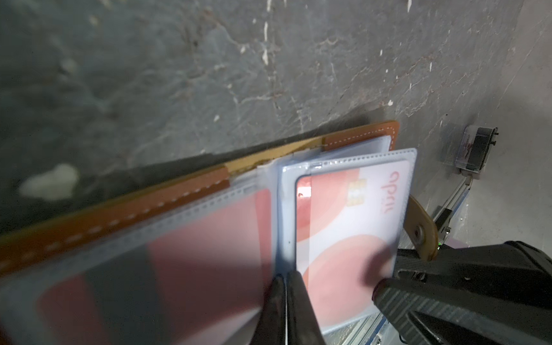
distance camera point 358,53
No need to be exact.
93 millimeters
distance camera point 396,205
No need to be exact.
98 millimeters
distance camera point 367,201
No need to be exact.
92 millimeters
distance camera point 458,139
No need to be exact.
274 millimeters
